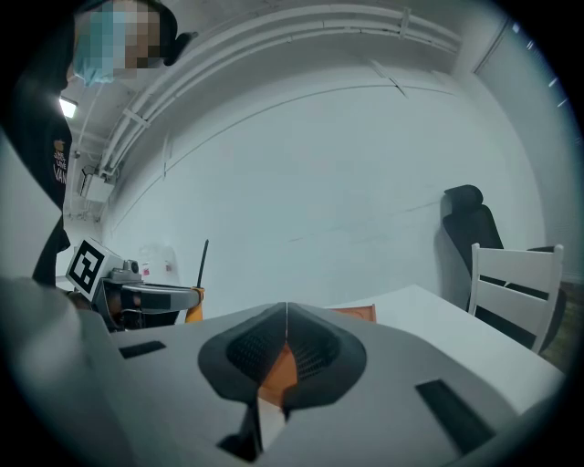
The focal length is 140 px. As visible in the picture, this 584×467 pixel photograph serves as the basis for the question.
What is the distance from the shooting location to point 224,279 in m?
0.893

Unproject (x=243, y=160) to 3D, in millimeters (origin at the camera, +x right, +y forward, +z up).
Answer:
(-349, 896, 527)

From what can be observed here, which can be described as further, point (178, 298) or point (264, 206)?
point (264, 206)

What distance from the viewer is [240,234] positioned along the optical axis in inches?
34.41

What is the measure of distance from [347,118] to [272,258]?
1.076m

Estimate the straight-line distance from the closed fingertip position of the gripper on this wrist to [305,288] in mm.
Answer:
724

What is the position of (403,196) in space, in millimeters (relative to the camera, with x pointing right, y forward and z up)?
(662, 668, 216)

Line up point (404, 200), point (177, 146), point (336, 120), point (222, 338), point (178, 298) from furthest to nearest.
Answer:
point (177, 146) → point (336, 120) → point (404, 200) → point (178, 298) → point (222, 338)

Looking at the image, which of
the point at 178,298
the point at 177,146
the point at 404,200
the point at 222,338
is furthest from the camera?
the point at 177,146

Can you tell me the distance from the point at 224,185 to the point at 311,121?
77.4 cm

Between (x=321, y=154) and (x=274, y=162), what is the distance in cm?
30.9

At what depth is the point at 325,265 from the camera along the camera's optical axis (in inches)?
29.67

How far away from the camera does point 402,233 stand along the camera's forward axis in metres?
0.665

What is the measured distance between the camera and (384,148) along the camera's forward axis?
2.281ft

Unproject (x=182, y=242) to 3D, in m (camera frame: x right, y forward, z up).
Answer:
(-0.941, 1.001, -0.078)

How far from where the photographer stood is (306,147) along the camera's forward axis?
0.802 metres

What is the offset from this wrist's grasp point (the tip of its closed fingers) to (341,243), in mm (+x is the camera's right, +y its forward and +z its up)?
(286, 633, -3)

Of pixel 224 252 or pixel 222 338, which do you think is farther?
pixel 224 252

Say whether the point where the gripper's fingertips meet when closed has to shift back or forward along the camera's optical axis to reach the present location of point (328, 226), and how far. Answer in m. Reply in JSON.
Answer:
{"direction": "forward", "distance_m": 0.652}

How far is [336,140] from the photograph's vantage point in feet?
2.502

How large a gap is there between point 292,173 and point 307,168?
0.096 m

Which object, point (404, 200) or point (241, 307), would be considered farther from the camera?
point (241, 307)

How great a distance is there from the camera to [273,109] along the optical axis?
2.857 ft

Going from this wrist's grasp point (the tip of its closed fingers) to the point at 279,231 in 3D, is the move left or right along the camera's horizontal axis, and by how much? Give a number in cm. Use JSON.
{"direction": "left", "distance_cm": 6.5}

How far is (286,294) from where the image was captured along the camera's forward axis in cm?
79.6

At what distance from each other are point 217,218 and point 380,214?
106.3 cm

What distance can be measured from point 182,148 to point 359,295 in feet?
6.595
